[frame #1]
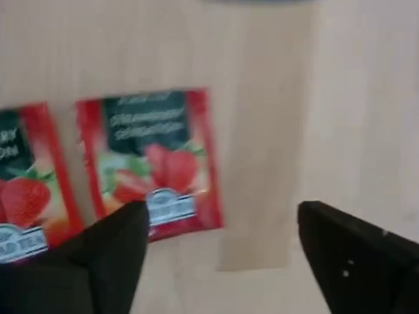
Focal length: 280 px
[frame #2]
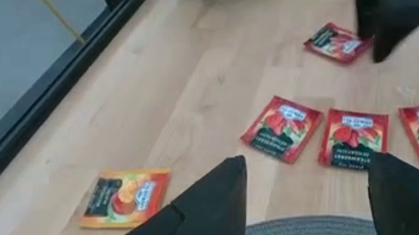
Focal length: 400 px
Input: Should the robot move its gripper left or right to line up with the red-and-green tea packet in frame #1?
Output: left
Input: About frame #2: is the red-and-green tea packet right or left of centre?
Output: right
